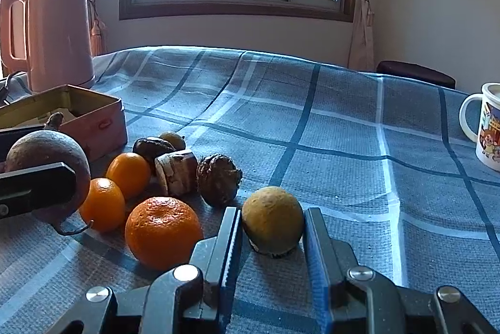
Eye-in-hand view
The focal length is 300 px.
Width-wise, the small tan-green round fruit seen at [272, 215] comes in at 2.3 cm.
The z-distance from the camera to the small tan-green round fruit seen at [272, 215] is 10.8 cm.
